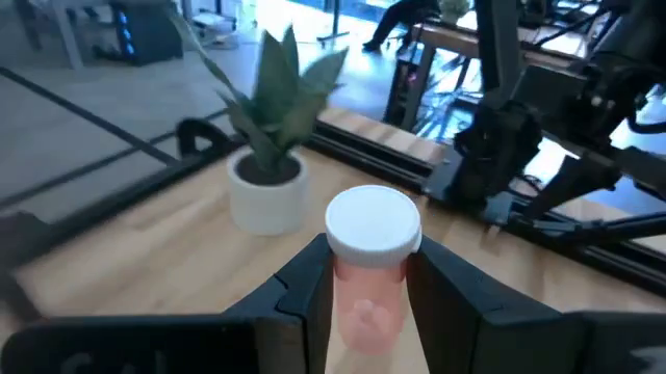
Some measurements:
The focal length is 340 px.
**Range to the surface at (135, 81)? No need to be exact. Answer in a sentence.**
Along the camera's viewing axis, the surface at (135, 81) is 2.62 m out.

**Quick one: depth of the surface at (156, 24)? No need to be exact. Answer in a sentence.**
The range from the camera to the surface at (156, 24) is 2.80 m.

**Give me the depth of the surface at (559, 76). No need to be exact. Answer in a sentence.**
From the lens, the surface at (559, 76) is about 0.29 m away.

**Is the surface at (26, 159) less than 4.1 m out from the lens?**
Yes

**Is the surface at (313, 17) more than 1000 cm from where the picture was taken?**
No

